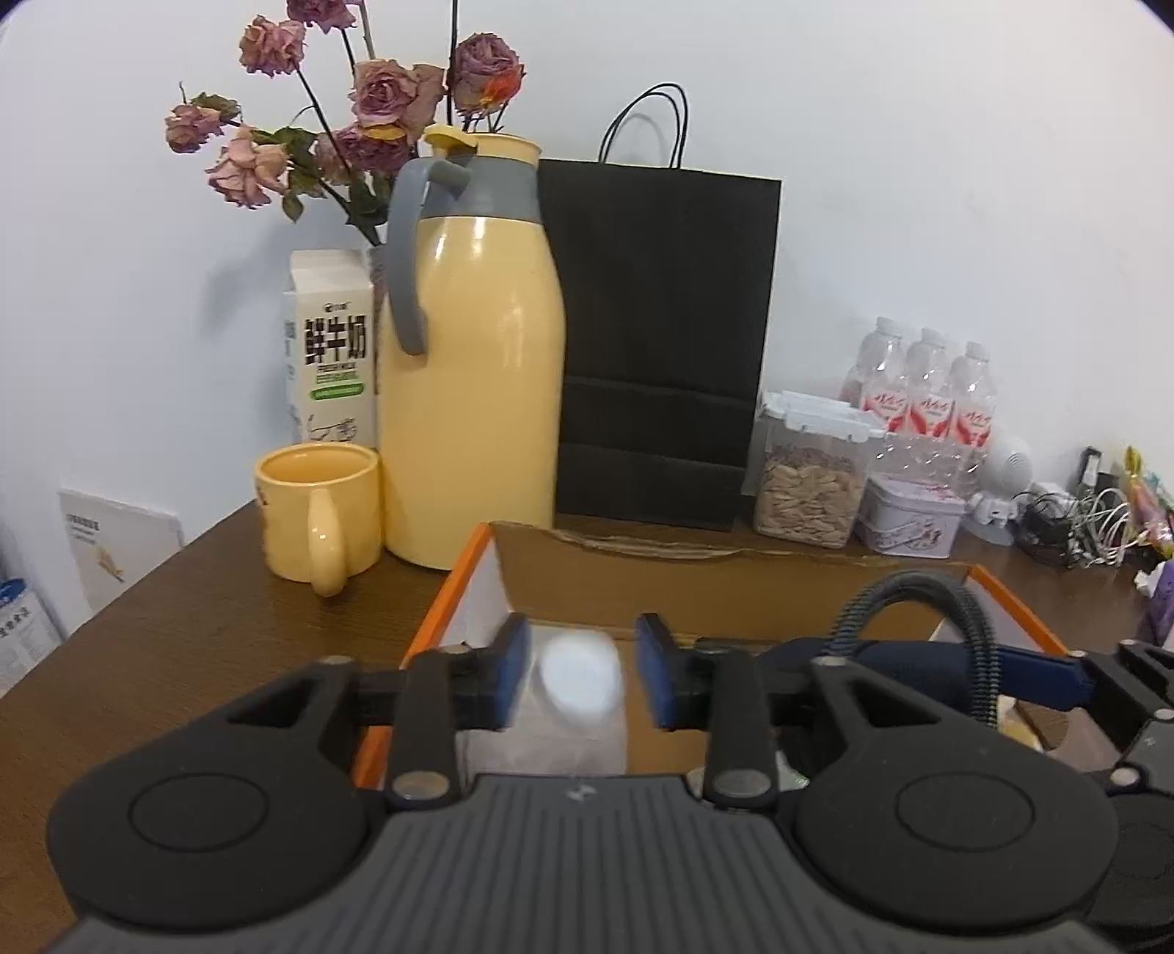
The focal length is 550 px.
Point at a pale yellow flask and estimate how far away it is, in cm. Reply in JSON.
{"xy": [478, 366], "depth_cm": 34.6}
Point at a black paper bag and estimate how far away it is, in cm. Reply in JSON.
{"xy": [660, 344], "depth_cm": 46.9}
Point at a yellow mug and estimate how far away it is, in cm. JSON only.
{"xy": [318, 509], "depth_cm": 31.3}
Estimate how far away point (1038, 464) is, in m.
0.56
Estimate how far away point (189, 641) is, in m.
0.27
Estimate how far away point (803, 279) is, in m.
0.53
